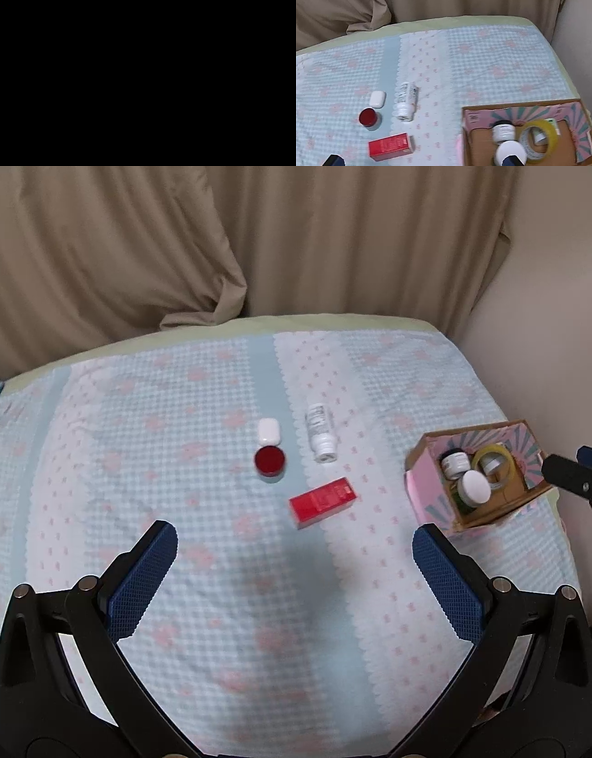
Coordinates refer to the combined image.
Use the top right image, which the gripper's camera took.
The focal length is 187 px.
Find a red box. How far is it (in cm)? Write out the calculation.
Position in the image: (391, 146)
Edges: (388, 137), (393, 158)
Apparent span = √((393 - 388)² + (158 - 137)²) = 22 px
Physical span ≈ 5.4 cm
Distance = focal length × physical span / apparent span = 187 × 5.4 / 22 = 45.9 cm
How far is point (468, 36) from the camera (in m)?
0.65
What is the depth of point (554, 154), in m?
0.37
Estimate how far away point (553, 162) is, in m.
0.36
